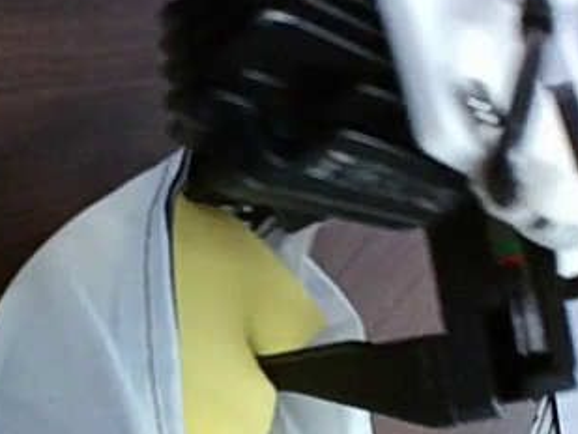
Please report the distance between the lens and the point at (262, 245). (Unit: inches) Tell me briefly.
The depth of the point at (262, 245) is 7.2 inches.
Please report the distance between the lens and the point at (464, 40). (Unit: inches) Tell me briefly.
The depth of the point at (464, 40) is 3.5 inches.
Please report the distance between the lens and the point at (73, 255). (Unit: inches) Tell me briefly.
The depth of the point at (73, 255) is 5.3 inches.
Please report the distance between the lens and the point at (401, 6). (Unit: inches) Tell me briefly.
The depth of the point at (401, 6) is 3.2 inches.
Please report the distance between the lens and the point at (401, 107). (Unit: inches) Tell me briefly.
The depth of the point at (401, 107) is 3.2 inches.
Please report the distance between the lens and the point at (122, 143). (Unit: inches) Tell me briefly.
The depth of the point at (122, 143) is 8.7 inches.
